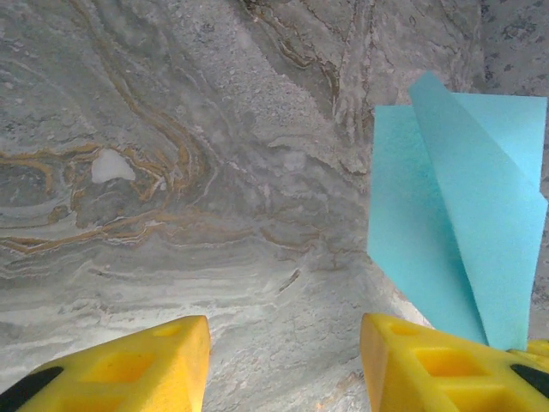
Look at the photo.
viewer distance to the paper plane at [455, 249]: 205 millimeters
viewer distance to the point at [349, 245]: 307 millimeters
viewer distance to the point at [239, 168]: 230 millimeters
